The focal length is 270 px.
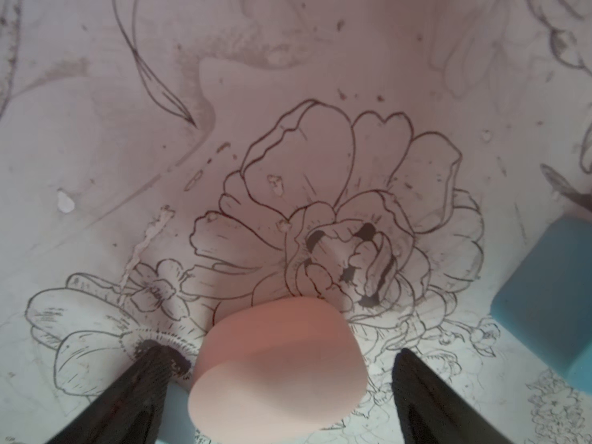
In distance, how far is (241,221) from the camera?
0.298 ft

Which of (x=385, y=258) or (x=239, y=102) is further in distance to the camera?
(x=385, y=258)

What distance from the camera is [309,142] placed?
0.084 metres

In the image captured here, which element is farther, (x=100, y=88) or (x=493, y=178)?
(x=493, y=178)

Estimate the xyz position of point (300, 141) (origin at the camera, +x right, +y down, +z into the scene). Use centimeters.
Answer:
(0.1, -2.4, 8.4)

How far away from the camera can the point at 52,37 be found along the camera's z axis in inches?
2.56

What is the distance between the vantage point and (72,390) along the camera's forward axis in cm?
10.7

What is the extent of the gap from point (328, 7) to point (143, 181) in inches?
2.82

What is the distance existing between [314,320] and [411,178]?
5.5cm

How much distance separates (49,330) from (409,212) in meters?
0.137

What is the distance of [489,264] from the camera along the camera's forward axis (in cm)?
11.2

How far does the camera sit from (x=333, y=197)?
9.2 cm

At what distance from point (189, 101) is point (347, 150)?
50 millimetres

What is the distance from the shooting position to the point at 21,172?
0.076m

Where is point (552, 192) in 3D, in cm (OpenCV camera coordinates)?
(9.4, -1.0, 10.4)

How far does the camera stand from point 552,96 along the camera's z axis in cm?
9.0

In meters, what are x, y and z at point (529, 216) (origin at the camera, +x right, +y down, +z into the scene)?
(0.087, -0.002, 0.106)

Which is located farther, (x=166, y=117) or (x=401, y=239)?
(x=401, y=239)

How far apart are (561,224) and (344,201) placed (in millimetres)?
85

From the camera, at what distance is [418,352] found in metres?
0.126

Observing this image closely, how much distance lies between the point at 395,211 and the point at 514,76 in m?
0.052
